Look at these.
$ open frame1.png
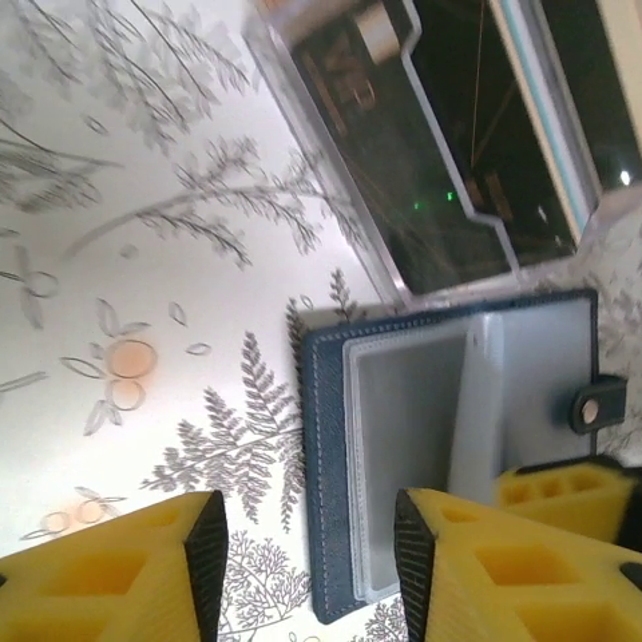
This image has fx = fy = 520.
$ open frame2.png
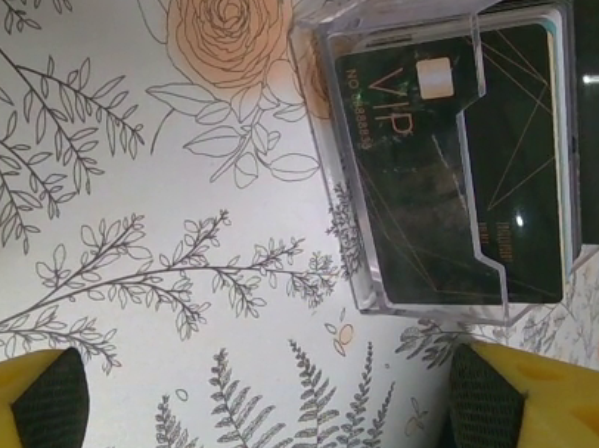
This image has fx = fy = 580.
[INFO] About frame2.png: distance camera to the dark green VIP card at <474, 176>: 15 centimetres
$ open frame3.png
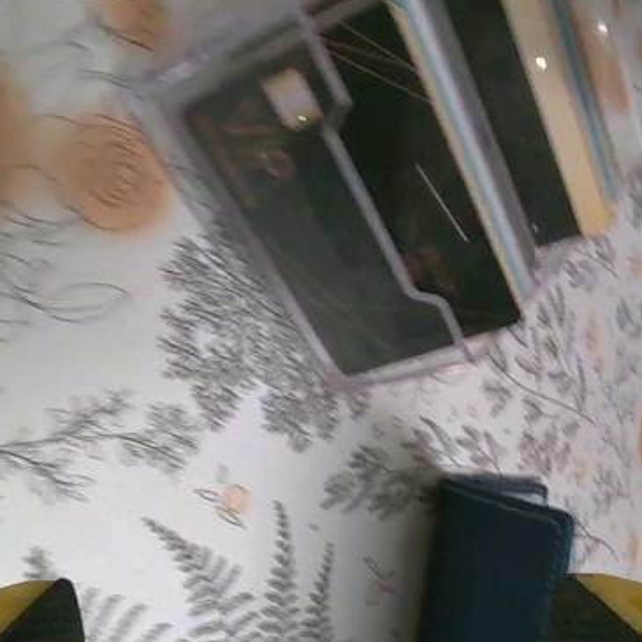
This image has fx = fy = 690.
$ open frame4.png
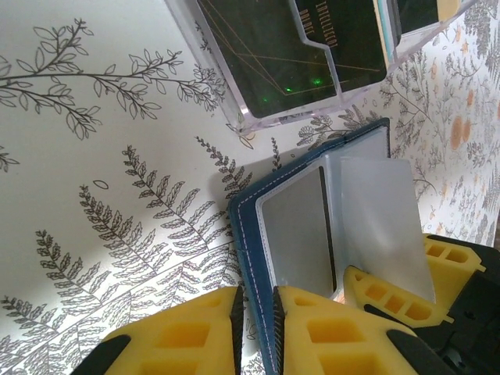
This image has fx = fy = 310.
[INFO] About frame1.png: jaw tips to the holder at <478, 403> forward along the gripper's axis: 10 centimetres
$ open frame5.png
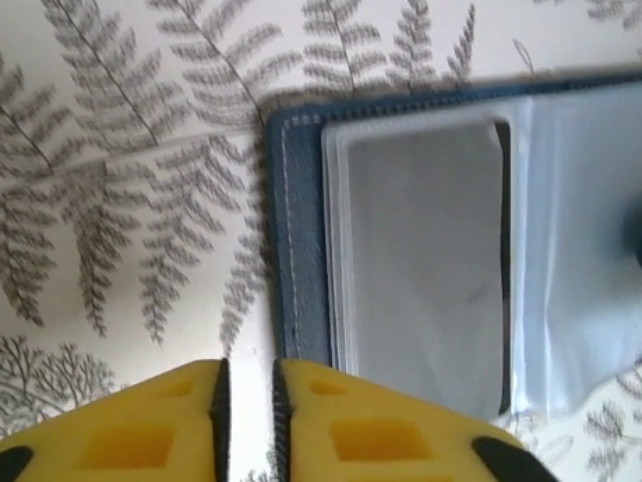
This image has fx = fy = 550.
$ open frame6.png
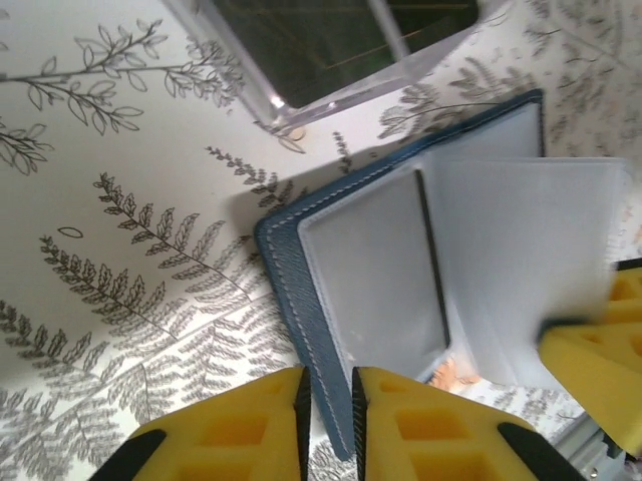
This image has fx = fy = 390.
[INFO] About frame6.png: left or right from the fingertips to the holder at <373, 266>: right
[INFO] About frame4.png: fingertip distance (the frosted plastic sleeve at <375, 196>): 11 centimetres
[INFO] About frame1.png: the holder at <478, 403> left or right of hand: right
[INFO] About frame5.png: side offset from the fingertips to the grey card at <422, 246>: 4 centimetres to the right
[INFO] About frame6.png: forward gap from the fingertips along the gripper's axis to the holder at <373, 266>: 6 centimetres
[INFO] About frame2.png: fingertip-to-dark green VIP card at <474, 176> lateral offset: 6 centimetres to the right
